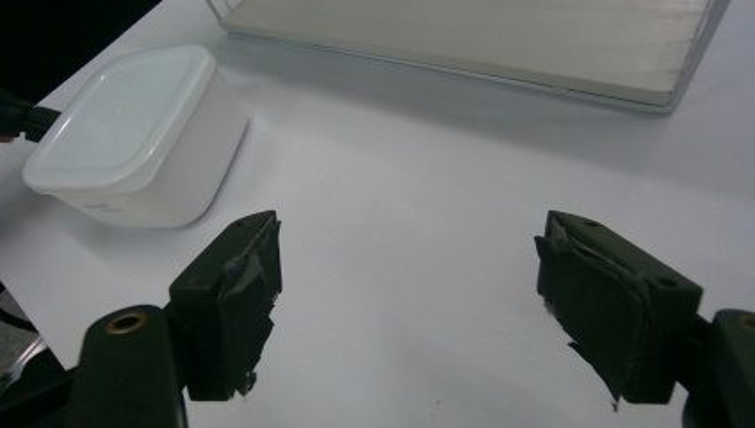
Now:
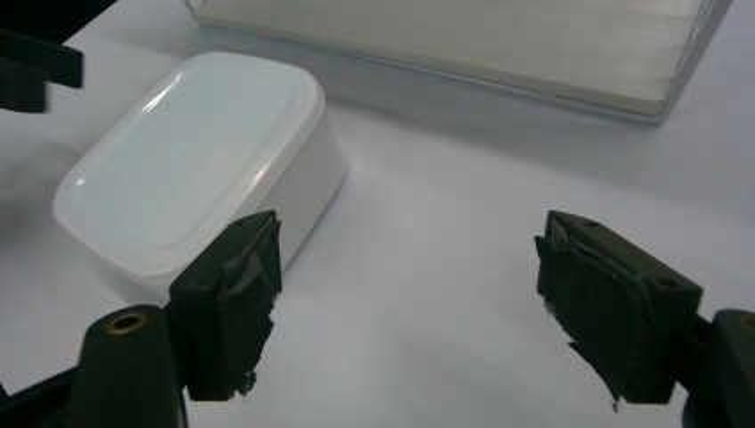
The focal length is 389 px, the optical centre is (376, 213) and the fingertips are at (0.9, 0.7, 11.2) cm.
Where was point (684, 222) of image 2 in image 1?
[692, 206]
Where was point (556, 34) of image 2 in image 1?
[566, 31]
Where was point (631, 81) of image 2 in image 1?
[640, 73]
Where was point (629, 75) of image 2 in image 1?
[638, 68]
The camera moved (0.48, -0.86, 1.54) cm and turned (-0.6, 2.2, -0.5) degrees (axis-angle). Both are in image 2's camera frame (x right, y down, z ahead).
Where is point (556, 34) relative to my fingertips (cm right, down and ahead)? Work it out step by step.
Match in image 1: (566, 31)
Lens distortion: small
Corrected for the turn = (566, 31) rotated by (0.6, -2.2, 0.5) degrees = (550, 31)
Disparity in x = 550 - 556 = -6 px, too small to triangulate
Depth by eye ≈ 23.4 cm
Right of the camera ≈ 10.9 cm
Down from the camera ≈ -10.9 cm
From the fingertips = (right, down, depth) - fingertips = (10.9, -10.9, 23.4) - (0.9, 0.7, 11.2) = (10.0, -11.6, 12.2) cm
Between the fingers? no
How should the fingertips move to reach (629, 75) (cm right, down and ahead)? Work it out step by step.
Match in image 1: (638, 68)
Lens distortion: small, but there's too little parallax to triangulate reliably
Depth by eye ≈ 20.6 cm
Right of the camera = (x - centre x) · depth / focal length = (629 - 376) · 20.6 / 389 = 13.4 cm
Down from the camera = (y - centre y) · depth / focal length = (75 - 213) · 20.6 / 389 = -7.3 cm
From the fingertips = (right, down, depth) - fingertips = (13.4, -7.3, 20.6) - (0.9, 0.7, 11.2) = (12.5, -8.0, 9.4) cm
Between the fingers? no
